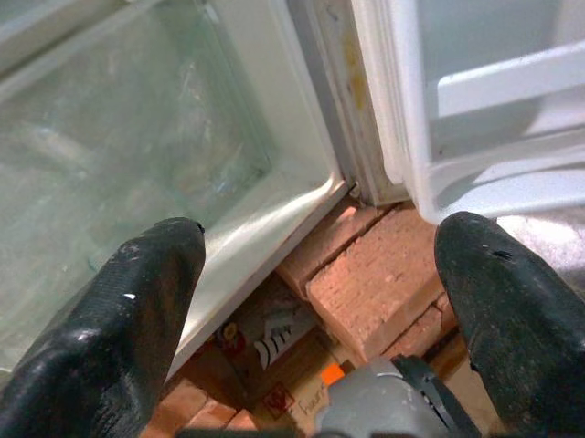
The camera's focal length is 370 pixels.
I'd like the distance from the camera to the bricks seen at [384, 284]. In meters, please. Its depth is about 0.392 meters.
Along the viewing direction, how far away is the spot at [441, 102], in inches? It's about 8.5 inches away.
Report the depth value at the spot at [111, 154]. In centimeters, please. Around 34.6 centimeters.
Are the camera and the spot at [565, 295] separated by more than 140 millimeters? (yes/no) no
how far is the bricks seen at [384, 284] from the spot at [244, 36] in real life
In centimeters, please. They're about 28.2 centimeters apart.
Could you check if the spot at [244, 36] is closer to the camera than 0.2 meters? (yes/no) no
